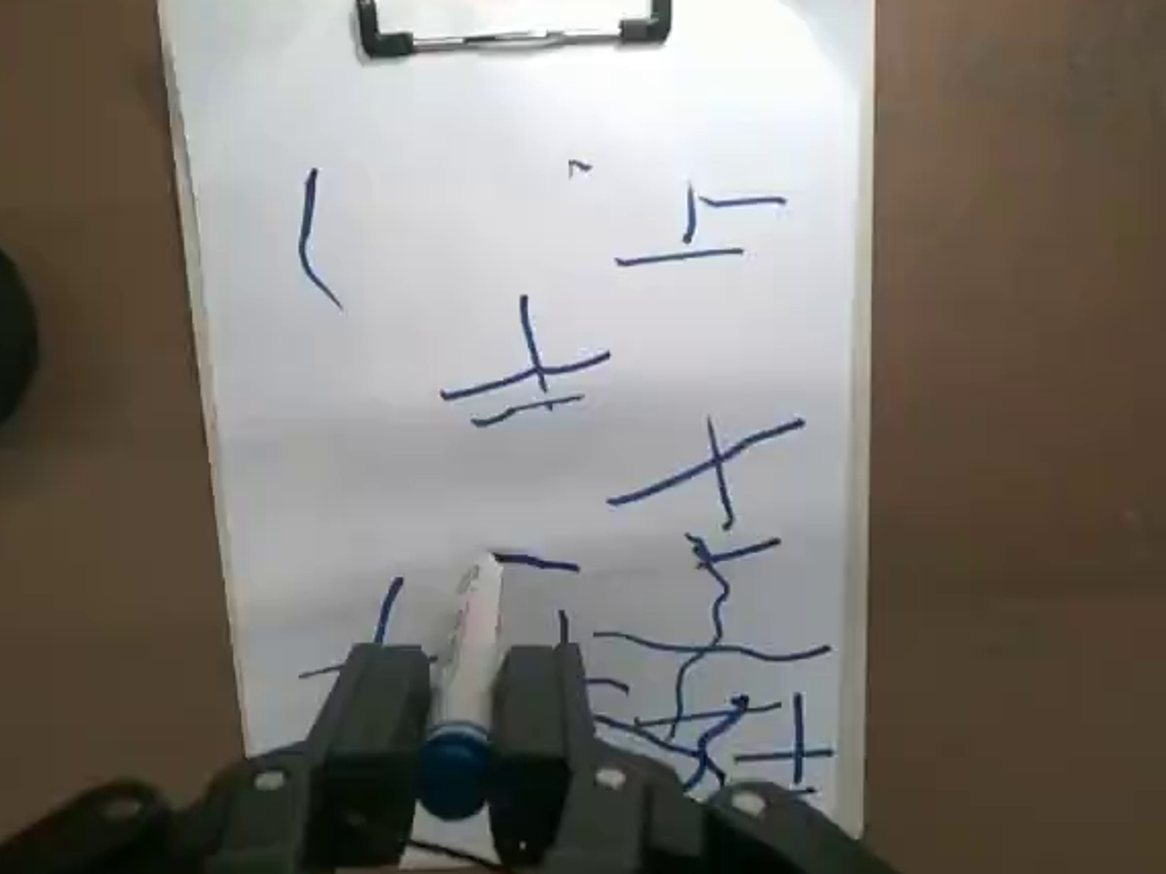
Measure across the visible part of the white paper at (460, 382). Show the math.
True size ≈ 22.0 cm
Edges: (202, 381), (863, 386)
Size in pixels = sqrt((863 - 202)^2 + (386 - 381)^2) = 661 px
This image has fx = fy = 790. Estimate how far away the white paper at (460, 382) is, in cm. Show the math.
Distance from the camera = focal length * true size / size in pixels = 790 * 22.0 / 661 = 26.3 cm
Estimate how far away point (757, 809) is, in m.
0.096
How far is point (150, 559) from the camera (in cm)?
27.7
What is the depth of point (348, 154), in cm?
25.1
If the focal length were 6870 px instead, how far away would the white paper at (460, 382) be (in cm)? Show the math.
Distance from the camera = focal length * true size / size in pixels = 6870 * 22.0 / 661 = 228.7 cm
